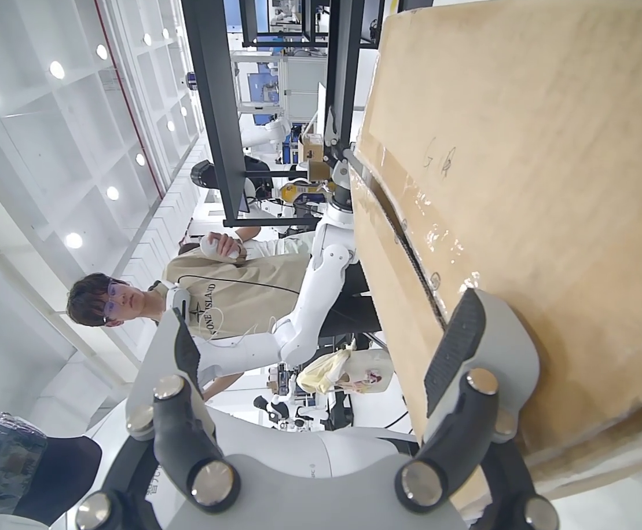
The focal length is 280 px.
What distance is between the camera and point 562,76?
8.8 cm

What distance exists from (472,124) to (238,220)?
2.555 feet

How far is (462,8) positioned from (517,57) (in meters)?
0.04

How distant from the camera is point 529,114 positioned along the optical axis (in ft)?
0.34

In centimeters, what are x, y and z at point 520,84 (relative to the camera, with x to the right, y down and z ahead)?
(7.8, -7.1, 10.4)

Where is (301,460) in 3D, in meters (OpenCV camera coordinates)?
(-0.039, 0.366, 0.499)

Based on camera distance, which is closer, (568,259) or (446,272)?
(568,259)

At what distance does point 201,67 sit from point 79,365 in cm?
426.1

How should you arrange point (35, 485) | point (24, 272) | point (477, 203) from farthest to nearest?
point (24, 272)
point (35, 485)
point (477, 203)

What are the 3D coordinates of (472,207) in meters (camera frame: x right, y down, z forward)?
(0.076, -0.028, 0.139)

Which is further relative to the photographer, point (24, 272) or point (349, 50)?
point (24, 272)

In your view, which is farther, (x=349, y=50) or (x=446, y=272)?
(x=349, y=50)

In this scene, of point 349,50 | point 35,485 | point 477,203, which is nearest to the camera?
point 477,203

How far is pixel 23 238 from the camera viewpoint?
2746 mm

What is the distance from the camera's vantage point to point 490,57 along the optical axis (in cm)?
11.1

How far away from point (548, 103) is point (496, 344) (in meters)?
0.09

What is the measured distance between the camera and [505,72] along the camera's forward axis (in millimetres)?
110

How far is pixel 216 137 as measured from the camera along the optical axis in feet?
2.30

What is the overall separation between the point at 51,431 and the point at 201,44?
406.0 cm

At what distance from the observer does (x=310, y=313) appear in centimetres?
62.4

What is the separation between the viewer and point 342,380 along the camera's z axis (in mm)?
1412

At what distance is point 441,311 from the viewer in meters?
0.16

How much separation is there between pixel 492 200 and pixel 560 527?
14.07 inches
